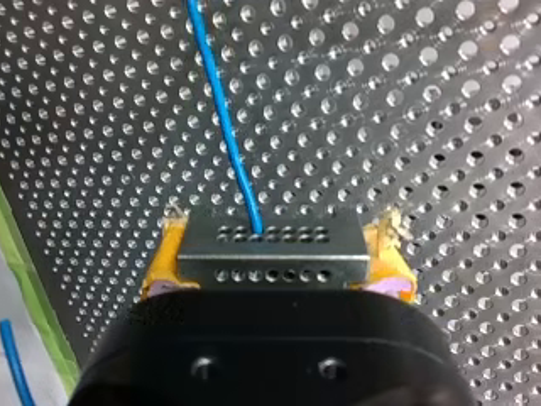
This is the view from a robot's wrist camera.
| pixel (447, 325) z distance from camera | 0.348 metres |
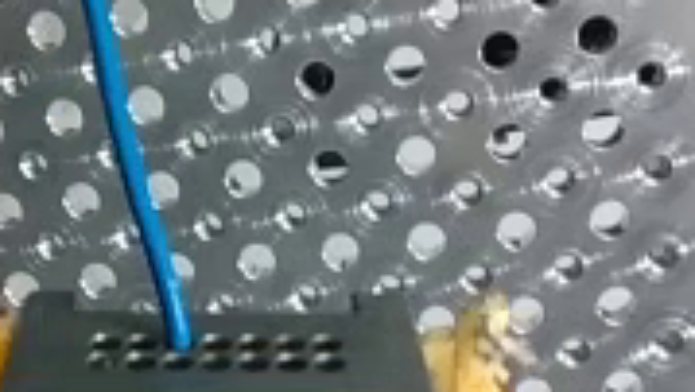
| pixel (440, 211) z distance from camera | 0.273 metres |
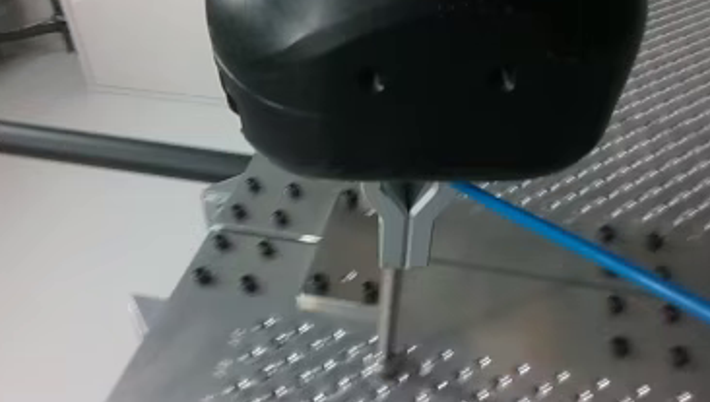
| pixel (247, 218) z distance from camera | 0.400 metres |
